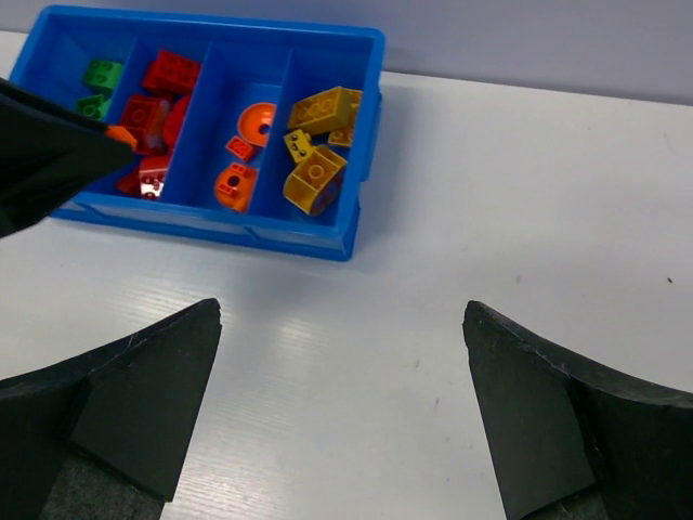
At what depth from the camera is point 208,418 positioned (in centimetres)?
37.8

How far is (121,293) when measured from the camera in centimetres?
41.9

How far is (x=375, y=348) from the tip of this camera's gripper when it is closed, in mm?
242

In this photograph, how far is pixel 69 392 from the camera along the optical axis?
7.4 cm

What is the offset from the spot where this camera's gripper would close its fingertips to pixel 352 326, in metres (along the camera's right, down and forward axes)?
(0.003, 0.044, 0.240)

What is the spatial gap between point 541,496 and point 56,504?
9.2 cm

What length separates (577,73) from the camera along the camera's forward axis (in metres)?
0.42

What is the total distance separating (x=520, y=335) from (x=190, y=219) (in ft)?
1.00

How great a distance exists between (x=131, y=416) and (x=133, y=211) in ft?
1.02

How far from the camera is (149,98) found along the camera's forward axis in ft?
1.42

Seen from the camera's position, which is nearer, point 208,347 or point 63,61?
point 208,347

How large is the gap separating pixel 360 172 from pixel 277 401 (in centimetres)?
21.1

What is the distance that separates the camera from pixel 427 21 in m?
0.39

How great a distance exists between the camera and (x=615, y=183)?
0.40m

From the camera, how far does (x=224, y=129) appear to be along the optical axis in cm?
45.3

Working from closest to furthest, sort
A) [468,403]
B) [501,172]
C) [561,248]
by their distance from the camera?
[468,403] < [561,248] < [501,172]

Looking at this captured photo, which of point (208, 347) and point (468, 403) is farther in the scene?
point (468, 403)

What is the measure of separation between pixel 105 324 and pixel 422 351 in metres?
0.31

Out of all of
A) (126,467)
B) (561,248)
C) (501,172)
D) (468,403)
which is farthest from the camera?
(501,172)

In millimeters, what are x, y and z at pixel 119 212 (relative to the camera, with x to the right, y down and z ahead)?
(-214, -41, 383)

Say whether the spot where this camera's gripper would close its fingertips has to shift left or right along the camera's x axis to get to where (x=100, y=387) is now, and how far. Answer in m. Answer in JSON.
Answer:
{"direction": "left", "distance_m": 0.045}

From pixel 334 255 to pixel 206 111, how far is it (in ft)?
0.65

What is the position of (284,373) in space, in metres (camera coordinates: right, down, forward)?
(-0.064, 0.104, 0.383)

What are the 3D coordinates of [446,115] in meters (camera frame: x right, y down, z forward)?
(0.095, -0.148, 0.440)

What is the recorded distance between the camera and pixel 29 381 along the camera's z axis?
79 mm

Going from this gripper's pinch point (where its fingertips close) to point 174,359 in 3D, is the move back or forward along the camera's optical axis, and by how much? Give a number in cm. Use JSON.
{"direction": "back", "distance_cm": 3.5}

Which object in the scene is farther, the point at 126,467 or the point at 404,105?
the point at 404,105
